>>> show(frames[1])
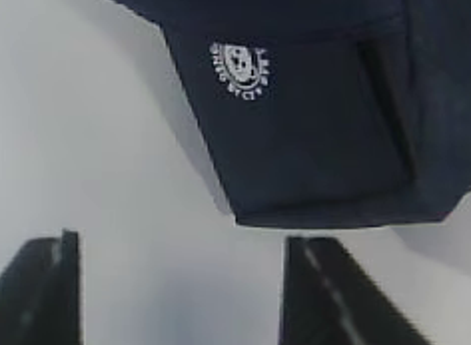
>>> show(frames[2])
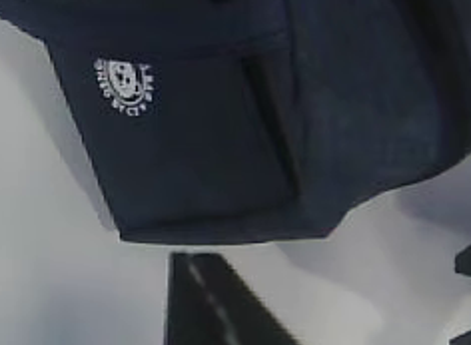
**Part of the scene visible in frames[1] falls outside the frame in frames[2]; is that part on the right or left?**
Left.

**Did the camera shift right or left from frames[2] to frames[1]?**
Left.

